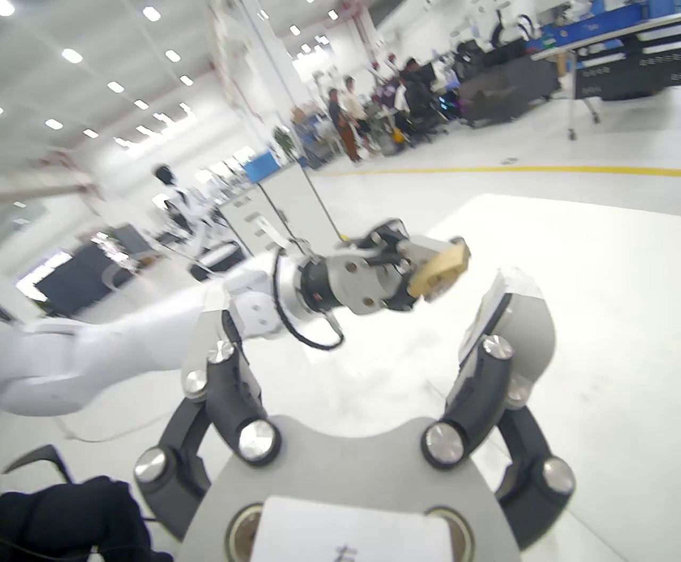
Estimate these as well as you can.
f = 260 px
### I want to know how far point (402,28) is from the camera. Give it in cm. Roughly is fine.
539 cm

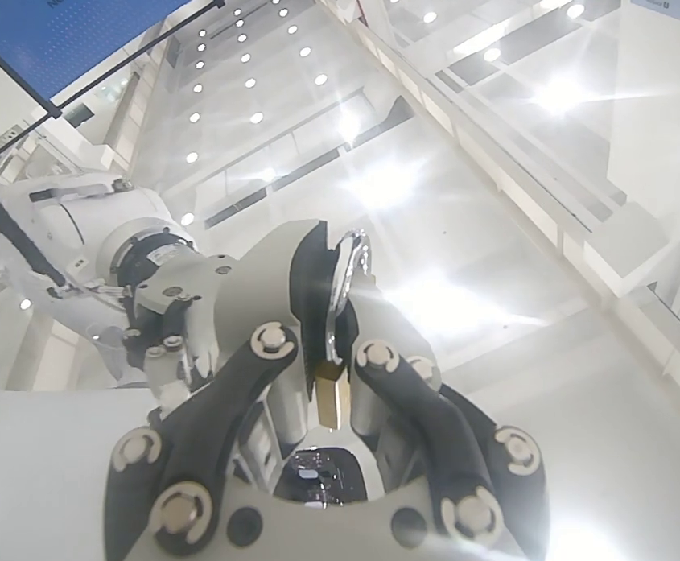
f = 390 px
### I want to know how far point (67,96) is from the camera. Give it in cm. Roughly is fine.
287 cm

